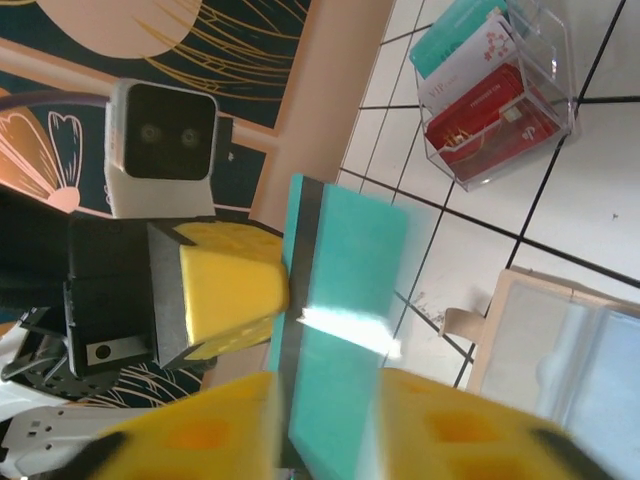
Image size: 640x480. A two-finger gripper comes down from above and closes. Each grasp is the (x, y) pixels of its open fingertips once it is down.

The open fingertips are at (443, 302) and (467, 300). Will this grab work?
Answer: No

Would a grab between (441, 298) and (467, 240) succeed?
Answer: No

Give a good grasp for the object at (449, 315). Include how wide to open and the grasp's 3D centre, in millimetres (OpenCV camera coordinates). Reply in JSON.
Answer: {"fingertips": [[441, 320], [466, 322]], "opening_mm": 30, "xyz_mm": [108, 62, 319]}

